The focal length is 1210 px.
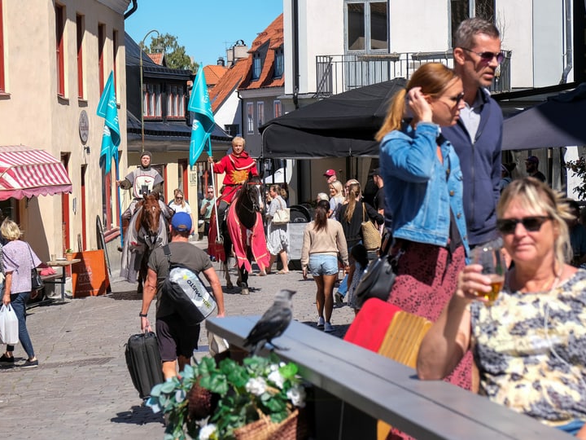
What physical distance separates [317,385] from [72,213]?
20.9m

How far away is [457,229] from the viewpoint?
5.00 metres

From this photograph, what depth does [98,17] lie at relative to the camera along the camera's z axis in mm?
28151

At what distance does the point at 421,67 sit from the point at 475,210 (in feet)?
2.29

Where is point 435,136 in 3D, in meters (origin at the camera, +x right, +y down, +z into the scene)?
(0.56, -0.33, 4.80)

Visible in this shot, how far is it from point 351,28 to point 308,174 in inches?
180

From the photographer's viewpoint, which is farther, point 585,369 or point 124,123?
point 124,123

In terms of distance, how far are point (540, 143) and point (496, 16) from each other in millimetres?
22690

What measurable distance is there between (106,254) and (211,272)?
16.1 metres

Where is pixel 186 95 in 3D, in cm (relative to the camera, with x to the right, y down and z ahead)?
(-416, -487, 4736)

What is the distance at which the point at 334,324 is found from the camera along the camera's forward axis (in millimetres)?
16088

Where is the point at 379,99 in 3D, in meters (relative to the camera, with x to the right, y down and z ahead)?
(0.84, -1.17, 11.80)

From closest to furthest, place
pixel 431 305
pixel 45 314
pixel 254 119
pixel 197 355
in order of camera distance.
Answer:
1. pixel 431 305
2. pixel 197 355
3. pixel 45 314
4. pixel 254 119

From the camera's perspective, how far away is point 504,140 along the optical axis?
1026cm

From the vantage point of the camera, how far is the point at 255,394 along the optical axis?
14.3 ft

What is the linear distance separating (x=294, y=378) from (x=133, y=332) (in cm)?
1272

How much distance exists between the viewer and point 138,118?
39049 mm

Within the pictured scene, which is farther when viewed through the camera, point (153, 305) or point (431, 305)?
point (153, 305)

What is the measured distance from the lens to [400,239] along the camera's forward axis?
5.02 m

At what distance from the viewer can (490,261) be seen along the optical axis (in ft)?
12.8

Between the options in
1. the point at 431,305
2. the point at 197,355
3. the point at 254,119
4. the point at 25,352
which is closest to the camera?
the point at 431,305

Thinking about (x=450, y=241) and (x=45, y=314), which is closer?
(x=450, y=241)

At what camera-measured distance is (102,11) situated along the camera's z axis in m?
28.7
